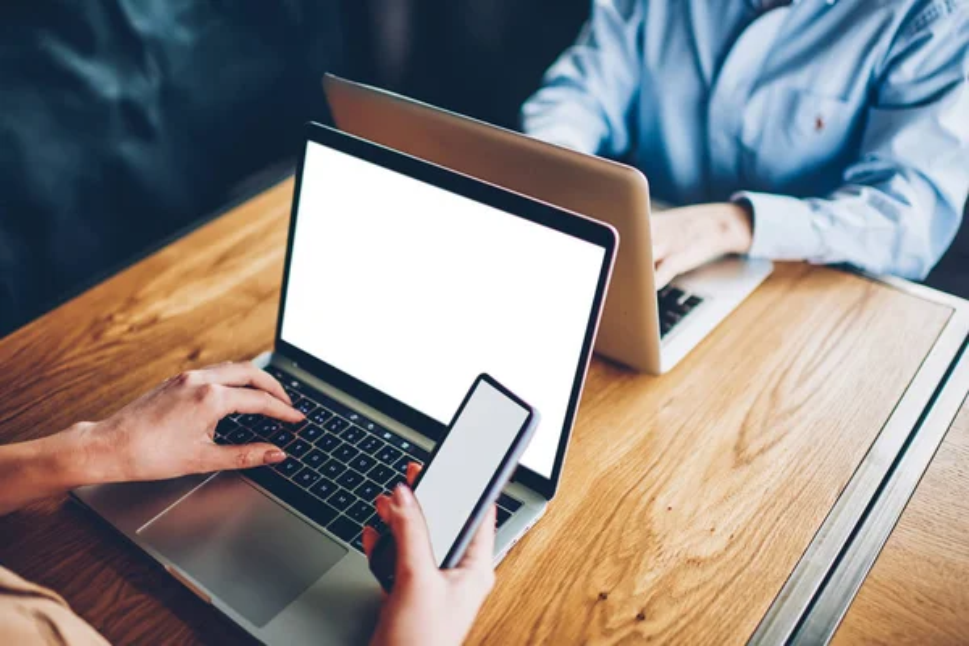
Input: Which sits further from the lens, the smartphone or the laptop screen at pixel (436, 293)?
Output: laptop screen
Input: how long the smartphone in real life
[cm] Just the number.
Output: 15.2
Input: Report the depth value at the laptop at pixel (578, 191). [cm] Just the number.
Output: 81.2
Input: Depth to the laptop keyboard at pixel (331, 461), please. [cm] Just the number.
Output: 80.8
